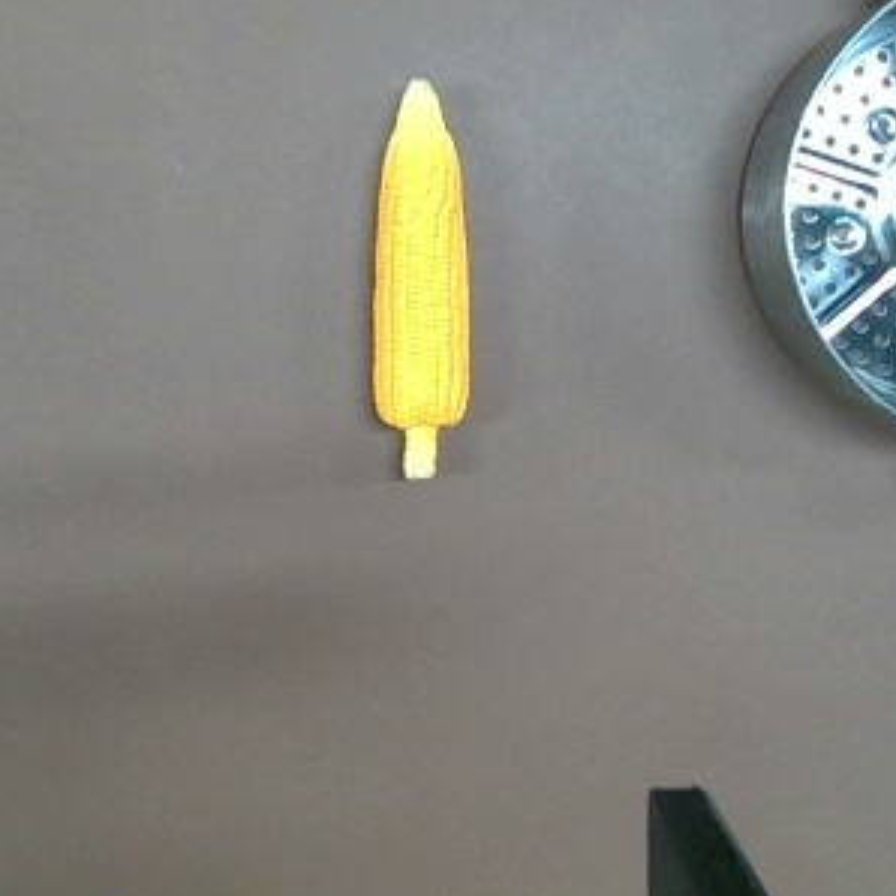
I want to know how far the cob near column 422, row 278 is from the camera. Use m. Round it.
Maybe 0.59 m.

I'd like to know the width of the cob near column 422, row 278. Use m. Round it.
Best guess: 0.05 m.

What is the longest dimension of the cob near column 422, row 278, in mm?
Around 205 mm, longest side.

